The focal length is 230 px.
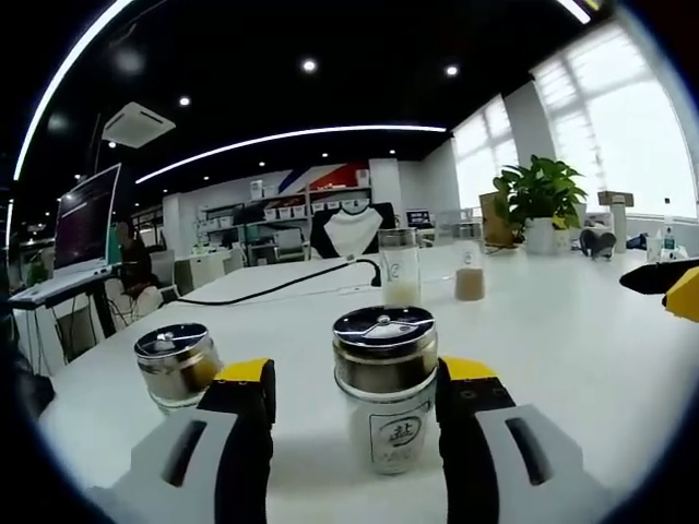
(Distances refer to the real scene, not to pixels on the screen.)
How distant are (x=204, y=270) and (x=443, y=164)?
15.515 ft

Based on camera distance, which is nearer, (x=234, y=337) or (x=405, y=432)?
(x=405, y=432)

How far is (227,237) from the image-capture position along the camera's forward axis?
4816 millimetres

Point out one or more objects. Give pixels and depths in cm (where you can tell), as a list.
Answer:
- white desk (568, 338)
- seasoning bottle (387, 384): 7.4 cm
- black cable (273, 289)

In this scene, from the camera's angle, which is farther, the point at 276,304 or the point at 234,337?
the point at 276,304

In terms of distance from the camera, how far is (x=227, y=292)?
0.54m

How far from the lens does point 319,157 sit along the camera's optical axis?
498.1cm

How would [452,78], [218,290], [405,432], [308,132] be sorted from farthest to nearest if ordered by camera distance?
[308,132]
[452,78]
[218,290]
[405,432]

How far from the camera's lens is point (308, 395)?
0.534 ft

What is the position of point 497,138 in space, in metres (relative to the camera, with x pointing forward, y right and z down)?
(2.479, 1.998, -1.744)

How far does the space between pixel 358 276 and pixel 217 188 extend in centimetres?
568.2

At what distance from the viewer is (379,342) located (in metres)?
0.08

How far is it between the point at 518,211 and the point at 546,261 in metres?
0.24

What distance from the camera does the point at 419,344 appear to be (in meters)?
0.08

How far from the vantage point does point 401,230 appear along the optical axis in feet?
0.95

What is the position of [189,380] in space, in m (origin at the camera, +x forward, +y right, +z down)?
(0.070, -0.073, 0.052)

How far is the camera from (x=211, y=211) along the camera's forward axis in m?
4.68

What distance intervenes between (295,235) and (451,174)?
130.72 inches
